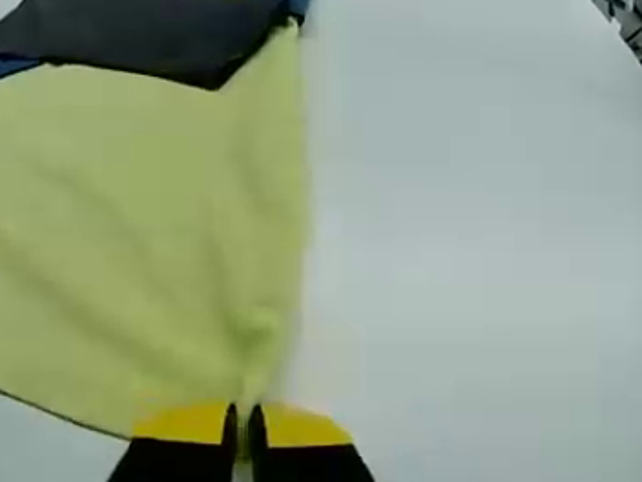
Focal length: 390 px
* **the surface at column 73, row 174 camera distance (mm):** 159
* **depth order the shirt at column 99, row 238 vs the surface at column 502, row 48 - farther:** surface at column 502, row 48
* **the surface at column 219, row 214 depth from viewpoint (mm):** 152
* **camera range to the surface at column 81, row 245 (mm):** 141
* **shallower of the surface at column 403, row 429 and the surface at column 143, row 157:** surface at column 403, row 429
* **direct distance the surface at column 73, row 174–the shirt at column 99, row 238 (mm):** 45
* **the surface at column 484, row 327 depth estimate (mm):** 136
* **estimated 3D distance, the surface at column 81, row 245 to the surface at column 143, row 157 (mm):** 52
